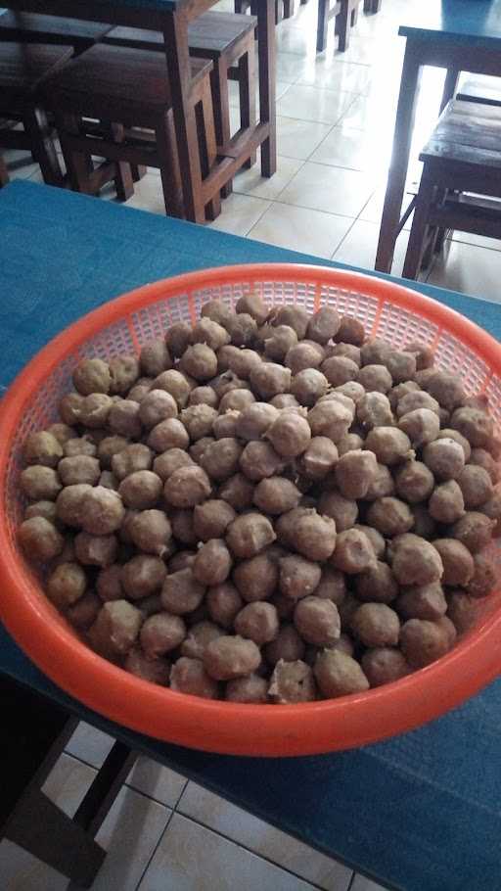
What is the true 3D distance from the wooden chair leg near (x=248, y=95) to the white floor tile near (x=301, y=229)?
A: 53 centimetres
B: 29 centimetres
A
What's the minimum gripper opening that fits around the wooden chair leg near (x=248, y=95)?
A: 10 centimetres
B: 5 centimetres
B
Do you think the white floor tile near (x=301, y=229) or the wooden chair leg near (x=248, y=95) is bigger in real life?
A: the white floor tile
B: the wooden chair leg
B
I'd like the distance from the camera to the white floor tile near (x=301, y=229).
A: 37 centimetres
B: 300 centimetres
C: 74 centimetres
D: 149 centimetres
B
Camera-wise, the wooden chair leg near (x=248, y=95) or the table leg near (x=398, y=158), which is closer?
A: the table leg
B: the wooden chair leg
A
